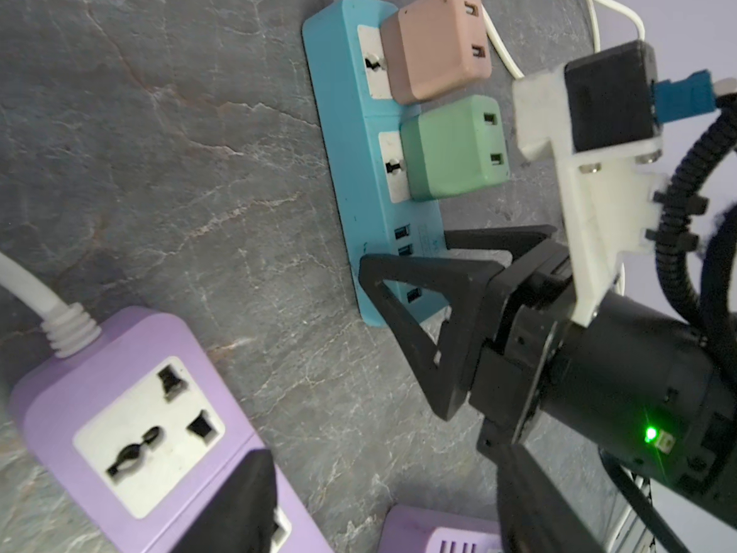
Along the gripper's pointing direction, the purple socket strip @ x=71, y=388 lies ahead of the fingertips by 28 millimeters.
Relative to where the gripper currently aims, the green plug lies 38 millimeters to the right and 33 millimeters up.
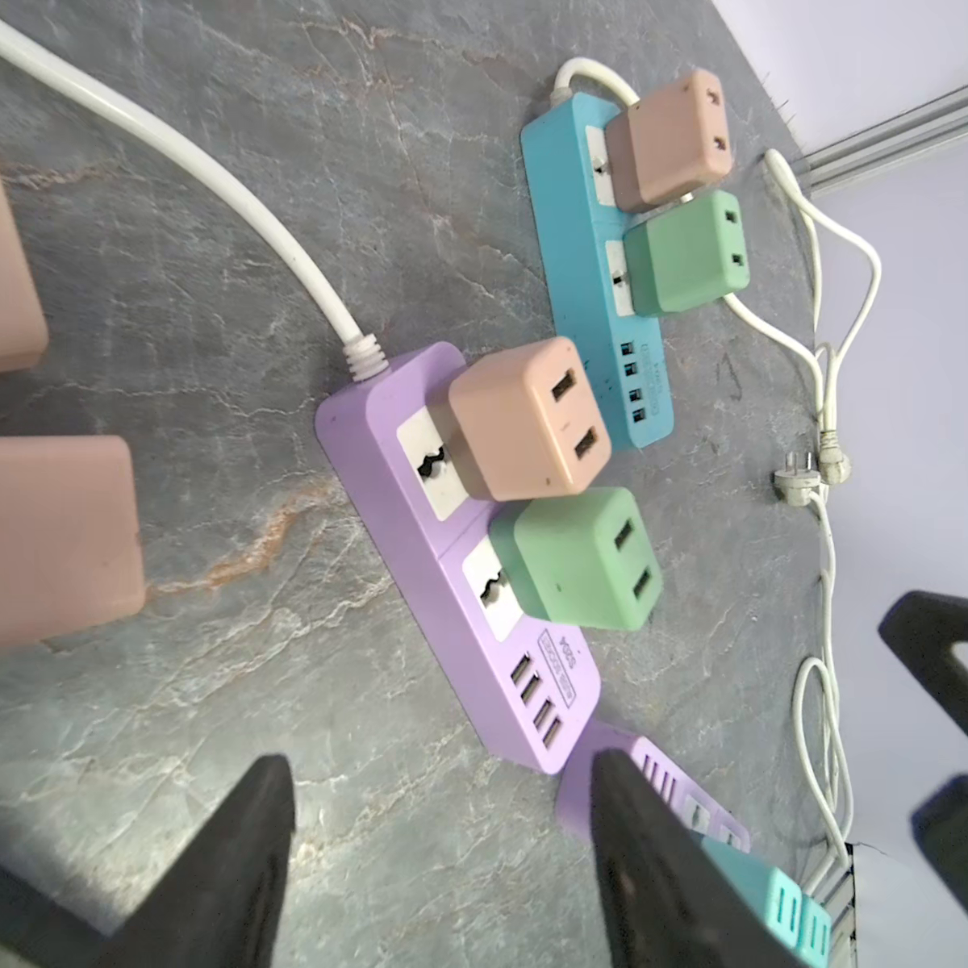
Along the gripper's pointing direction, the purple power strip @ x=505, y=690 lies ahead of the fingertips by 81 millimeters.
